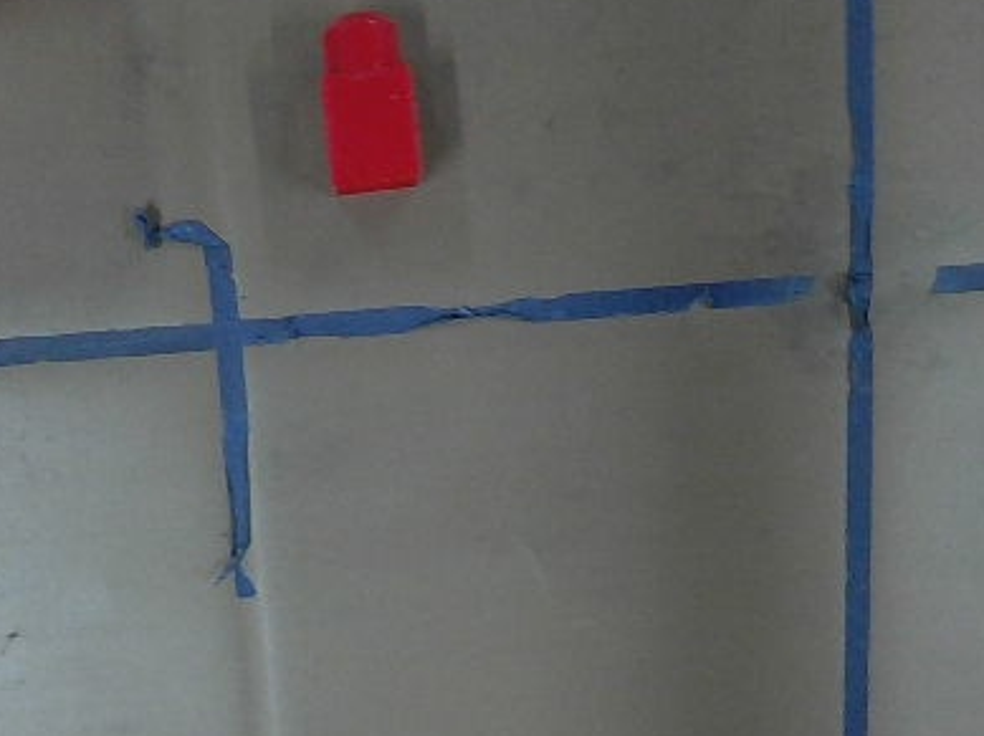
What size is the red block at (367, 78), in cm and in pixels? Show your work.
Real size ≈ 6.1 cm
Edge pixels: (361, 13), (379, 189)
Size in pixels = √((379 - 361)² + (189 - 13)²) = 177 px
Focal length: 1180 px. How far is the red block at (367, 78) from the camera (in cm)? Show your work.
Depth = focal length × real size / size in pixels = 1180 × 6.1 / 177 = 40.7 cm
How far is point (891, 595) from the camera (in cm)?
46.8
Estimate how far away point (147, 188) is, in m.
0.43
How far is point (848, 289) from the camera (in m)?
0.44
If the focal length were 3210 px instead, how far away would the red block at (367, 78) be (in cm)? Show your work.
Depth = focal length × real size / size in pixels = 3210 × 6.1 / 177 = 110.6 cm
